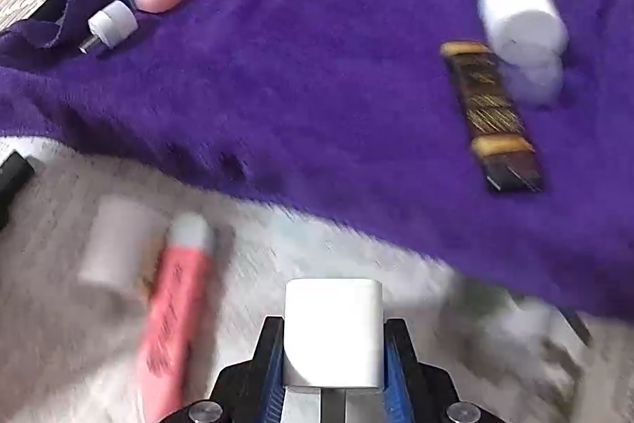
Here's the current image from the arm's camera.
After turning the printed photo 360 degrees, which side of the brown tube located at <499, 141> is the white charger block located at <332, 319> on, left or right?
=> left
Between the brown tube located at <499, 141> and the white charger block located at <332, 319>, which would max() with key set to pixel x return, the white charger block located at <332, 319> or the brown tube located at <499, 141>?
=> the brown tube
